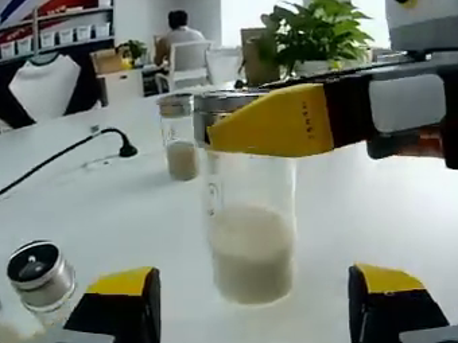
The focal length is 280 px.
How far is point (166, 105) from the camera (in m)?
0.384
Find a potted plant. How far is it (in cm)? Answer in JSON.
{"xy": [315, 39], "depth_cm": 84.2}
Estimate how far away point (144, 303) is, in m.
0.078
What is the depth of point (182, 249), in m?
0.276
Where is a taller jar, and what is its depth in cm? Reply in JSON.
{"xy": [249, 191], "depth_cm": 13.0}
